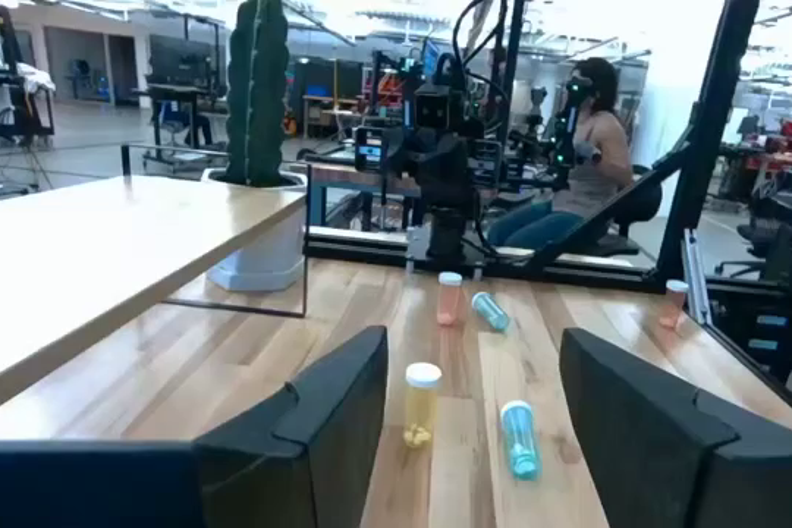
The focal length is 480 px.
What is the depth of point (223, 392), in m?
0.403
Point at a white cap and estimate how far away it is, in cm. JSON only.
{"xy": [423, 374], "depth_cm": 34.9}
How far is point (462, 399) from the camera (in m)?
0.430
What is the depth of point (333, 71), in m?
4.421
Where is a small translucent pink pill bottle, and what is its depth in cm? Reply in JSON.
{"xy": [452, 279], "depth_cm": 55.8}
